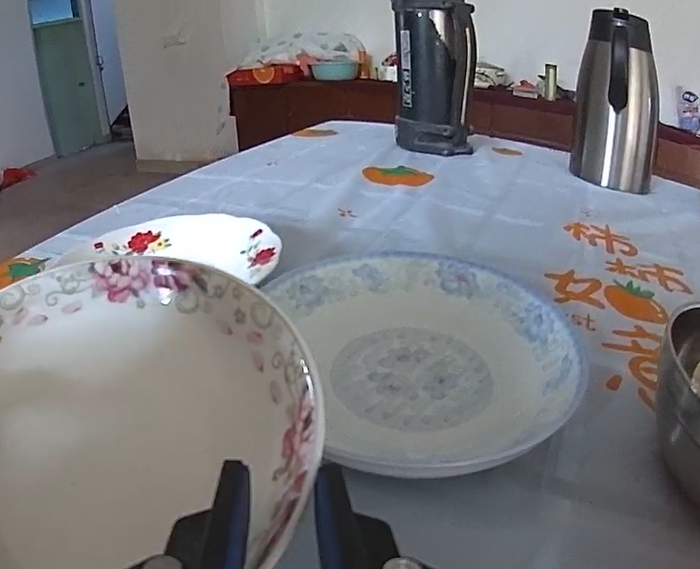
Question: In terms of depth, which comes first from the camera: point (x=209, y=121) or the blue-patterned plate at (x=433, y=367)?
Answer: the blue-patterned plate at (x=433, y=367)

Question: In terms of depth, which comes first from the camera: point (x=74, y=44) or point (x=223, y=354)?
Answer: point (x=223, y=354)

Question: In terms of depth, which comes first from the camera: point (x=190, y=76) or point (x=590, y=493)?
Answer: point (x=590, y=493)

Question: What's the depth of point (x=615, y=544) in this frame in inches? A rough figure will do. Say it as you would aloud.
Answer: six inches

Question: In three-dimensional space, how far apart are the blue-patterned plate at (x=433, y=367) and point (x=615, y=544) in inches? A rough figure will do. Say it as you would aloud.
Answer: five inches

